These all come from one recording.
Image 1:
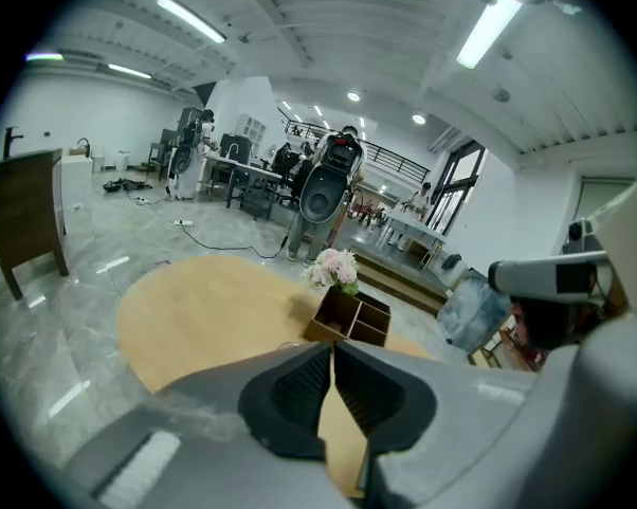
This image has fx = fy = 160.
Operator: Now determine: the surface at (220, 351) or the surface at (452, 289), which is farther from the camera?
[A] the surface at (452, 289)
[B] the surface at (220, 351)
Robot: A
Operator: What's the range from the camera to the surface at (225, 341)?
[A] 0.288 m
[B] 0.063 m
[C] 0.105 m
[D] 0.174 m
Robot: A
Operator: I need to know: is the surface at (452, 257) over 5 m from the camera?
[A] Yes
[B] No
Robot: B
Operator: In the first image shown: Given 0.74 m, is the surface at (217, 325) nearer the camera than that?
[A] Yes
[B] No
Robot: A
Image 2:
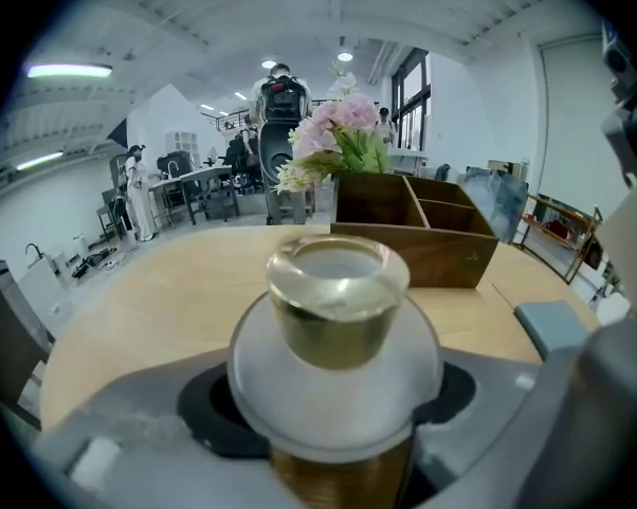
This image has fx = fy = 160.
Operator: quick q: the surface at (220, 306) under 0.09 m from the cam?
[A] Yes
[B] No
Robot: B
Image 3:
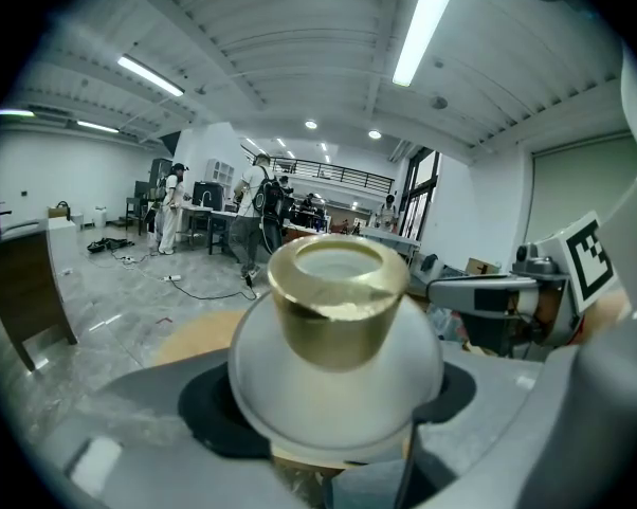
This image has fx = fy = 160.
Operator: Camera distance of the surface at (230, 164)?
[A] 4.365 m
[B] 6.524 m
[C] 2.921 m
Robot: A
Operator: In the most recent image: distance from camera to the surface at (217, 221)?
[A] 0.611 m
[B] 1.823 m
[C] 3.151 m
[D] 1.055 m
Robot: C
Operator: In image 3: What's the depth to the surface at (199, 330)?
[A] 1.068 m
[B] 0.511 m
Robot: B
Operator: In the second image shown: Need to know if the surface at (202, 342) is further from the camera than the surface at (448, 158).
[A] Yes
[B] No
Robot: B
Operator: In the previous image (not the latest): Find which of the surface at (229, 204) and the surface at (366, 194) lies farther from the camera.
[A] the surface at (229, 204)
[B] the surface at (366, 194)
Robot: A
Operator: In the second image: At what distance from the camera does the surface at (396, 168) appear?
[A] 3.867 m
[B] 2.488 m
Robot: B
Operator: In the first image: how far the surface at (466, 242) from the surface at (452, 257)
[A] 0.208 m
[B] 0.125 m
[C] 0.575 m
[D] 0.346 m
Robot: C
